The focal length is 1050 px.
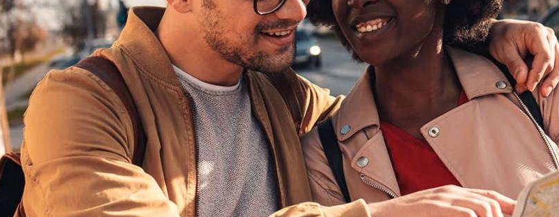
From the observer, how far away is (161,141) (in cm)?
195

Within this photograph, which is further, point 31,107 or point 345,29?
point 345,29

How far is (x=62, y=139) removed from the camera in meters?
1.76

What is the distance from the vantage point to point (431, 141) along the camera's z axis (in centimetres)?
231

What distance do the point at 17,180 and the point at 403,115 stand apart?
0.91 m

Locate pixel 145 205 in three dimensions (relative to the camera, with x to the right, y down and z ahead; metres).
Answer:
(-0.21, 0.15, 1.68)

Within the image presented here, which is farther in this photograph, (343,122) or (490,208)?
(343,122)

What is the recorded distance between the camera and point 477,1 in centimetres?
264

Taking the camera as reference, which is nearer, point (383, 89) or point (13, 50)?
point (383, 89)

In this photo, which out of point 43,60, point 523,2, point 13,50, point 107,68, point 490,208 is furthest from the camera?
point 43,60

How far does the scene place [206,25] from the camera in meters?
2.06

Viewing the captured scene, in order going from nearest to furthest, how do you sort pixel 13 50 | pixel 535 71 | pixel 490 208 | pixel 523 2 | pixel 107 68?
pixel 490 208 → pixel 107 68 → pixel 535 71 → pixel 13 50 → pixel 523 2

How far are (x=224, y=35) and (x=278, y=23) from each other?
109mm

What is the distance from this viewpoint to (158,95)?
200cm

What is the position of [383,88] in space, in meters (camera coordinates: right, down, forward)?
(0.25, -0.05, 2.51)

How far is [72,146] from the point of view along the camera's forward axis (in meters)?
1.74

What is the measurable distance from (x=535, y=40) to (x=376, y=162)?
0.50m

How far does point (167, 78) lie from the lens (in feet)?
6.70

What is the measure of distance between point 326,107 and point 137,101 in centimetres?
77

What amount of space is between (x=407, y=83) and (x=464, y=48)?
23cm

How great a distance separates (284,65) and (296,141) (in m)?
0.24

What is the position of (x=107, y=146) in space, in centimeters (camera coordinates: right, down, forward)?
(-29, 6, 176)

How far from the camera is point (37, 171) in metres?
1.79
